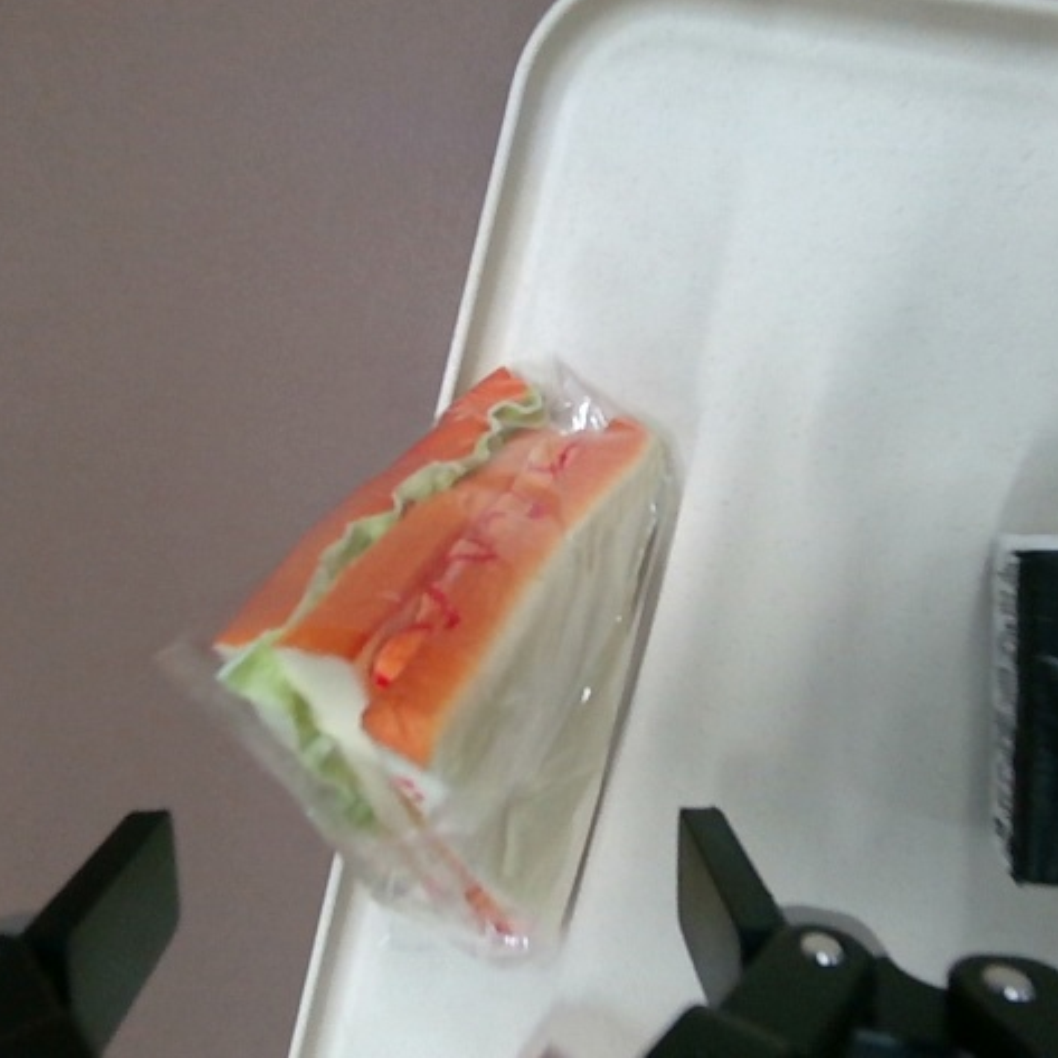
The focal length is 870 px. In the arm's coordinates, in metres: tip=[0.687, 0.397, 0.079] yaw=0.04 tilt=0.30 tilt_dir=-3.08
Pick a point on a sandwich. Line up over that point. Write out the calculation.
Sandwich: pixel (446, 658)
Going straight down, the gripper lands at: (434, 818)
Error right in the picture ≈ 0.009 m
Error up in the picture ≈ 0.036 m
Picture right, in the arm's axes = (cos(yaw), sin(yaw)) = (cos(0.04), sin(0.04)) = (0.999, 0.040)
Picture up, in the arm's axes = (-sin(yaw), cos(yaw)) = (-0.040, 0.999)
Move = error right × picture right + error up × picture up = 0.009 × (0.999, 0.040) + 0.036 × (-0.040, 0.999) = (0.008, 0.036) m
Goal = tip + move = (0.687, 0.397) + (0.008, 0.036) = (0.695, 0.433) m
Length of the move = √(0.008² + 0.036²) = 0.037 m
Lined up already (within 0.02 m)? 0.037 ≥ 0.02, so no
